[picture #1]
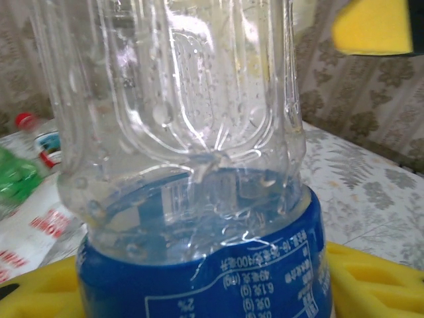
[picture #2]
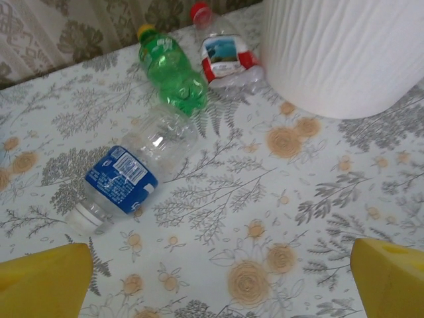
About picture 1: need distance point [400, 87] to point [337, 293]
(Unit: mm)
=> ~640 millimeters.
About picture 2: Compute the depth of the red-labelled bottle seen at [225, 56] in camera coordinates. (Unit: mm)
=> ~351 millimeters.
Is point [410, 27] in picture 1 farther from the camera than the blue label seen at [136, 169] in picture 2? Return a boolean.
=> False
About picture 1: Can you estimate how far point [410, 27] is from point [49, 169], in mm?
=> ~462 millimeters.
